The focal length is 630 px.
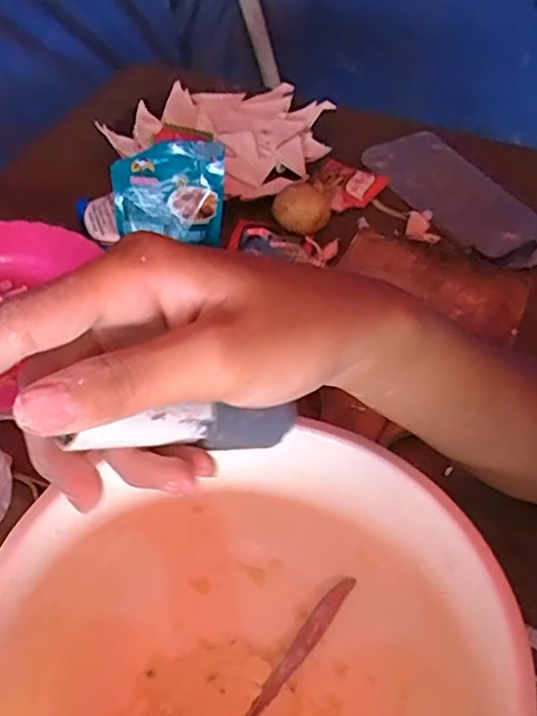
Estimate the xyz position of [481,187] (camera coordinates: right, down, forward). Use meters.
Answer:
(0.228, -0.180, 0.709)

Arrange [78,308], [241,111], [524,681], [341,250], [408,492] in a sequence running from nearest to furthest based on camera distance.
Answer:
[78,308] < [524,681] < [408,492] < [341,250] < [241,111]

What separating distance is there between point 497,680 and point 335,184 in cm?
54.4

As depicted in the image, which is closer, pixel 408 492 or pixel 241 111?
pixel 408 492

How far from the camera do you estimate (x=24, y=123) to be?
0.997 meters

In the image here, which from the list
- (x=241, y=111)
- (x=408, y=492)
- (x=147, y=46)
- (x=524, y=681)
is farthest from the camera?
(x=147, y=46)

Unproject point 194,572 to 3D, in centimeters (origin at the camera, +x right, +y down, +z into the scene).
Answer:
(-4.7, 13.6, 38.8)

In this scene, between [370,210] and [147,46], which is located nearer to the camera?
[370,210]

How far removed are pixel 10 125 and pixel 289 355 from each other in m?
0.936

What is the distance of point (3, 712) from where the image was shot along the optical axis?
0.256 meters

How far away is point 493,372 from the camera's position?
303 millimetres

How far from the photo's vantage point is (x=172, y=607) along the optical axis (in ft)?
1.215

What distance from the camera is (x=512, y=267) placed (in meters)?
0.608

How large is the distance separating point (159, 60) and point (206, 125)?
62.6 cm

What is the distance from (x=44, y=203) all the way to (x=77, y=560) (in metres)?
0.454

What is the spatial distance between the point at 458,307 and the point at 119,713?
1.347ft

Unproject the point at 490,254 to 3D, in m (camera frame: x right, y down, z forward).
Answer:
(0.210, -0.096, 0.619)

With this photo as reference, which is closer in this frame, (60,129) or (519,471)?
(519,471)

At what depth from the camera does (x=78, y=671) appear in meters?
0.332

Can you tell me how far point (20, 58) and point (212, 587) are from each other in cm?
88.7

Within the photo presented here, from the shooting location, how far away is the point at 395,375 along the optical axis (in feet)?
0.856

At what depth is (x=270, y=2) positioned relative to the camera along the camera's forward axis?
60.94 inches

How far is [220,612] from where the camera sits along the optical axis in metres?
0.372
